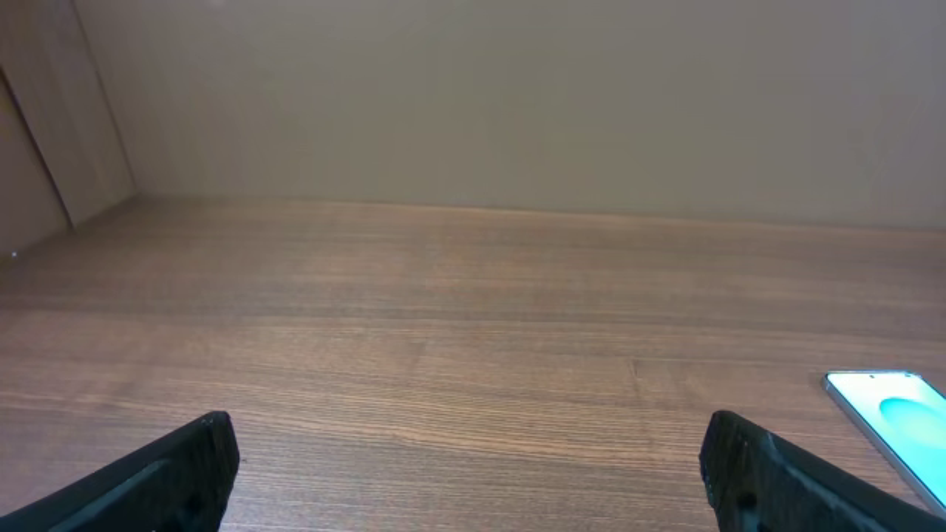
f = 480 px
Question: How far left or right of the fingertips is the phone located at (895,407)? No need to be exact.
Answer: Lining my fingers up with the phone located at (895,407) takes a sideways move of 291 millimetres to the right.

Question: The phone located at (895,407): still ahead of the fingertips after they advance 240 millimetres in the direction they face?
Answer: No

